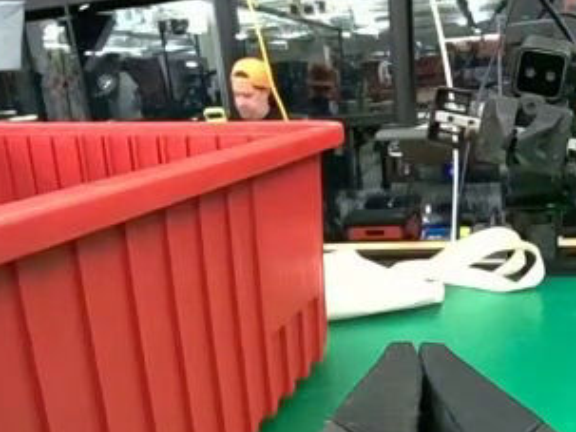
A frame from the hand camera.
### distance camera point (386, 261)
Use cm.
83.4cm

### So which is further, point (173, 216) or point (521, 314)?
point (521, 314)

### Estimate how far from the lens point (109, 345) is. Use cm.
28.8cm

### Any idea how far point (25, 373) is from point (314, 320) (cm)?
29.2cm

